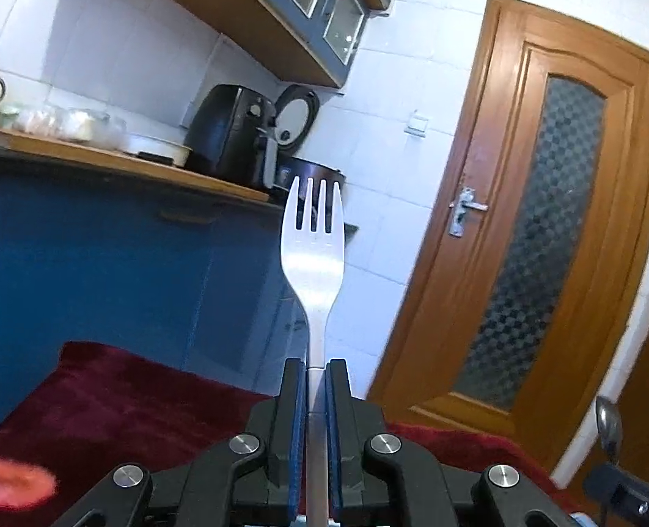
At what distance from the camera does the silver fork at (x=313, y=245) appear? 143mm.
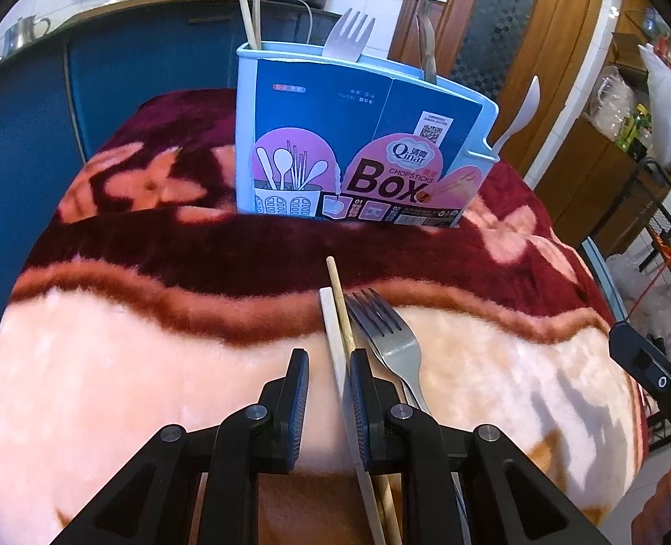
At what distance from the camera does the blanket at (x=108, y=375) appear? 100mm.
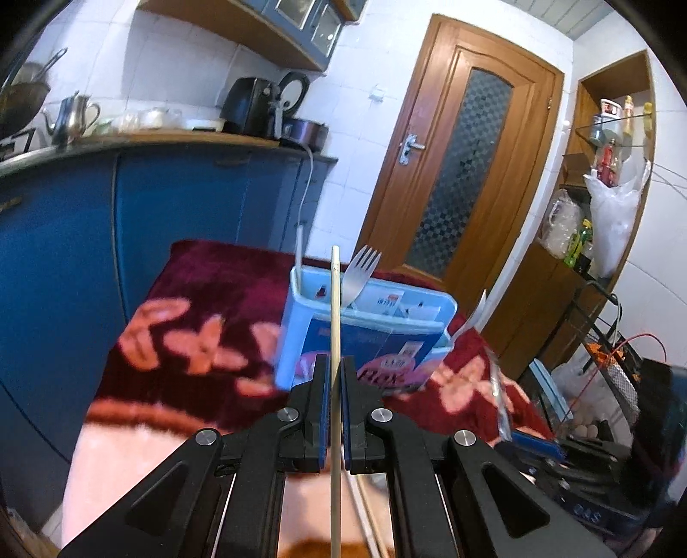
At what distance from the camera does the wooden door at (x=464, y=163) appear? 1190mm.
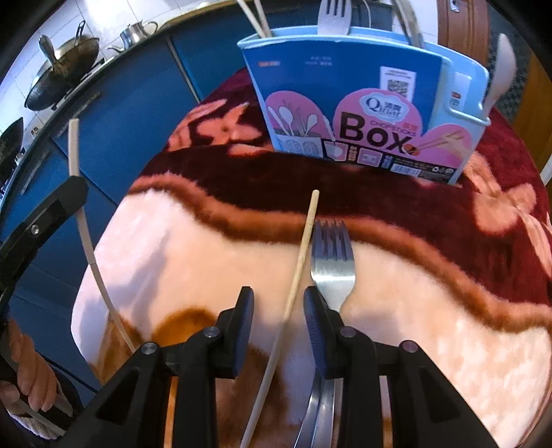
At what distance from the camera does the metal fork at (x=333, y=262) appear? 121mm.
